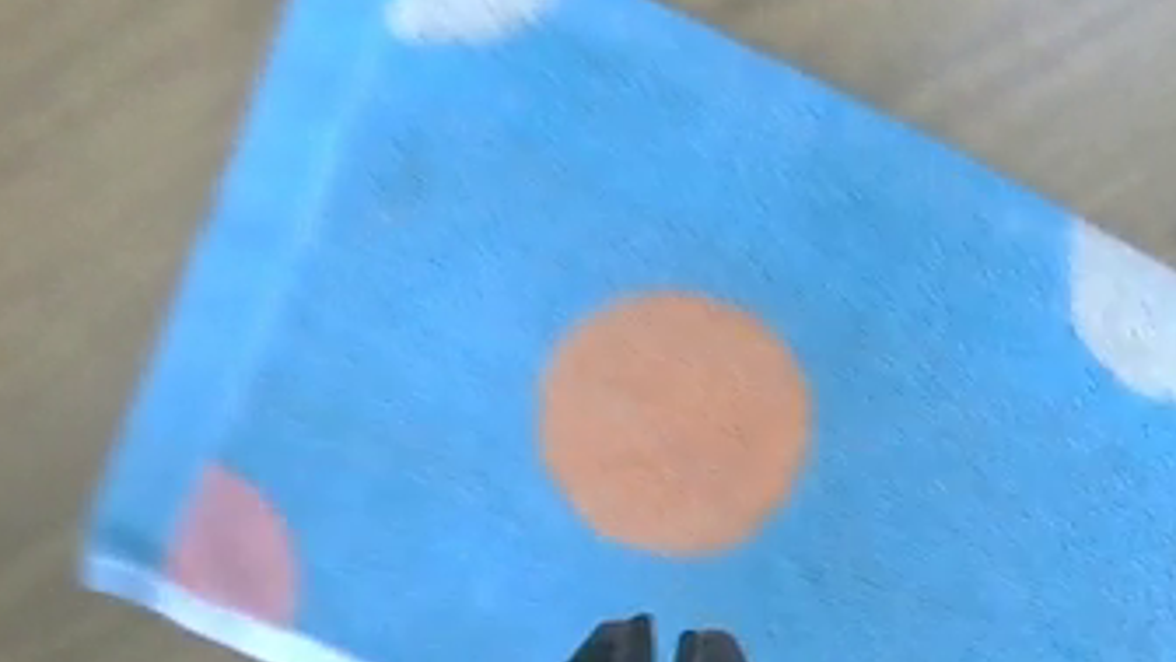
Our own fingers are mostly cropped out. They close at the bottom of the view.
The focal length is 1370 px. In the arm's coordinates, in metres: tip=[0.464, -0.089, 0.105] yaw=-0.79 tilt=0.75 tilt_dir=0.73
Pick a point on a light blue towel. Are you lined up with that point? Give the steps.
Light blue towel: pixel (579, 320)
Going straight down, the gripper lands at: (661, 523)
Offset right in the image ≈ -0.013 m
Offset up in the image ≈ 0.035 m
Image right, in the arm's axes = (cos(yaw), sin(yaw)) = (cos(-0.79), sin(-0.79)) = (0.704, -0.710)
Image up, in the arm's axes = (-sin(yaw), cos(yaw)) = (0.710, 0.704)
Move = offset right × image right + offset up × image up = -0.013 × (0.704, -0.710) + 0.035 × (0.710, 0.704) = (0.016, 0.034) m
Target = tip + move = (0.464, -0.089) + (0.016, 0.034) = (0.480, -0.055) m
Distance to move = √(0.016² + 0.034²) = 0.038 m
Lined up (within 0.02 m)? 0.038 ≥ 0.02, so no
